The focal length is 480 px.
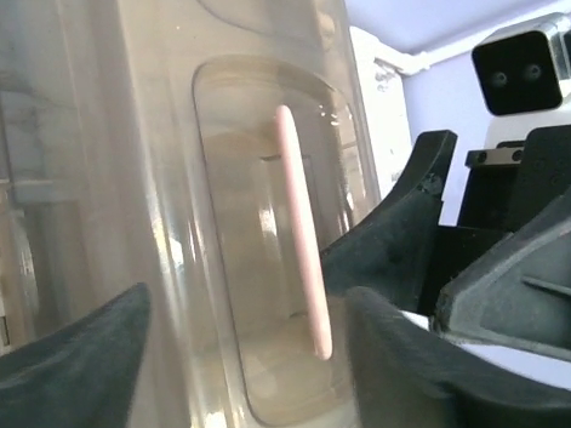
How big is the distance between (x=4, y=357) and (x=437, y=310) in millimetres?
120

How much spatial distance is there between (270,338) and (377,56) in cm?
69.6

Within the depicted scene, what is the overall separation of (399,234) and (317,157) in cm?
6.4

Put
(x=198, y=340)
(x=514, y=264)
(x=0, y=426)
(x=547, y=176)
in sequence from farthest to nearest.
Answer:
(x=547, y=176) > (x=198, y=340) > (x=514, y=264) > (x=0, y=426)

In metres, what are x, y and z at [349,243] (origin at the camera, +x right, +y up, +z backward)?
(0.030, -0.014, -0.221)

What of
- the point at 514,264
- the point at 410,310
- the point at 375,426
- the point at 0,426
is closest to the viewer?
the point at 0,426

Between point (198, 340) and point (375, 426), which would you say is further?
point (198, 340)

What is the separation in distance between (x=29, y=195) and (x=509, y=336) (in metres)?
0.227

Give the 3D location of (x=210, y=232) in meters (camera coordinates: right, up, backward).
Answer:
(-0.032, -0.008, -0.201)

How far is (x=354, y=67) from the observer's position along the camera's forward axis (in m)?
0.315

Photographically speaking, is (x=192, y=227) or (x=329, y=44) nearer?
(x=192, y=227)

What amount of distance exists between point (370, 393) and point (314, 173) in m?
0.158

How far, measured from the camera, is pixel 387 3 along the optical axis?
720mm

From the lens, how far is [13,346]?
0.226m

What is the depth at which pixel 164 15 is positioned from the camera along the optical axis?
202 mm

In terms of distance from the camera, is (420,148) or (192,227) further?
(420,148)

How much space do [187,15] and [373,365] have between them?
169mm

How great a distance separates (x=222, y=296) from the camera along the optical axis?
0.199 metres

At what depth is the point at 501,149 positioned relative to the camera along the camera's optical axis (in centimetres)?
24.6

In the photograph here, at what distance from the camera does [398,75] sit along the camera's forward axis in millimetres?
914

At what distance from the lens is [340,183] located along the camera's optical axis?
27.6 centimetres

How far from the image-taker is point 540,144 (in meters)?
0.222

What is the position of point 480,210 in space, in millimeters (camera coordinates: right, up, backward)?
(101, 2, -250)
